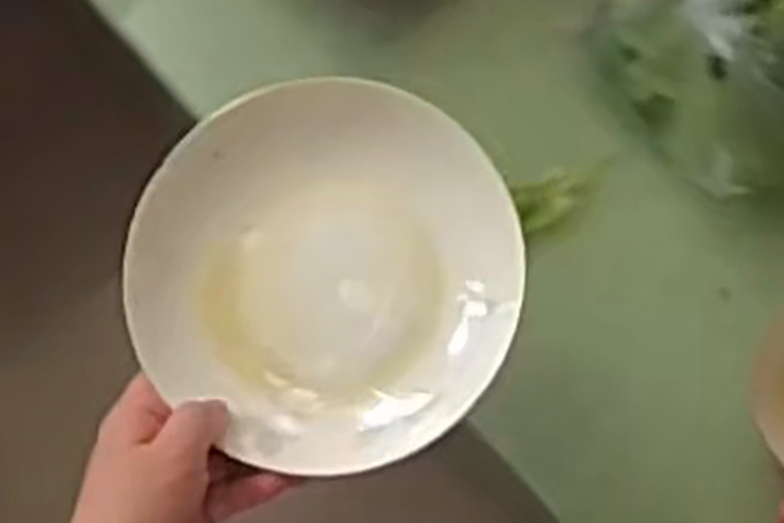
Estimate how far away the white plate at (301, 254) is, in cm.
58.2
